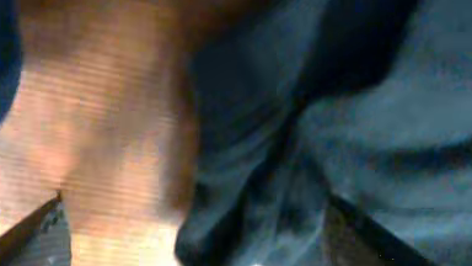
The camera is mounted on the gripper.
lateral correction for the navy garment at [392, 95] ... right
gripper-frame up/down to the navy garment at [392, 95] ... up: 30 mm
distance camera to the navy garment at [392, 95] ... 88 mm
